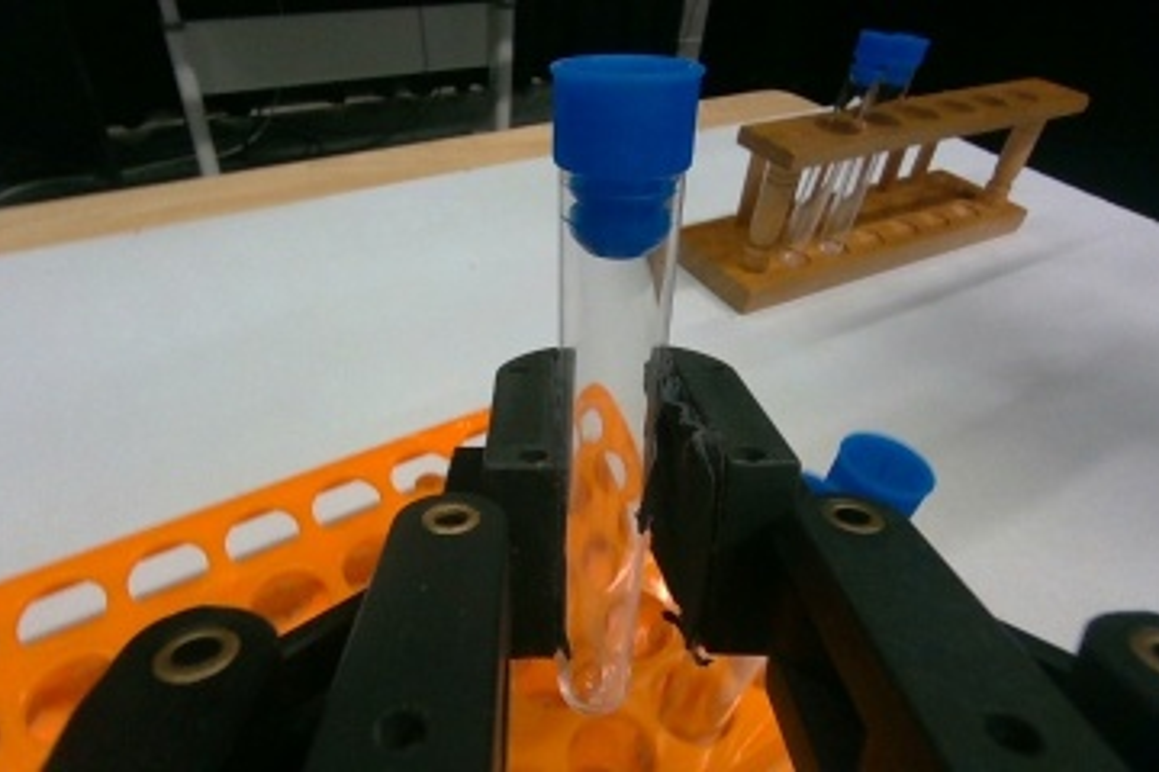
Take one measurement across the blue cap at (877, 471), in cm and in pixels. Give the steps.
Actual size ≈ 1.6 cm
Opposite edges: (836, 461), (933, 485)
Size in pixels = √((933 − 836)² + (485 − 461)²) = 100 px
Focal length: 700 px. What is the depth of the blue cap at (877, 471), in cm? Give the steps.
Depth = focal length × actual size ÷ size in pixels = 700 × 1.6 ÷ 100 = 11.2 cm
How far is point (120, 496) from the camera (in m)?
0.244
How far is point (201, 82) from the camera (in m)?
1.534
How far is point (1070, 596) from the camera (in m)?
0.240
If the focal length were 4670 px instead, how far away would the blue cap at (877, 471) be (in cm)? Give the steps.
Depth = focal length × actual size ÷ size in pixels = 4670 × 1.6 ÷ 100 = 74.7 cm
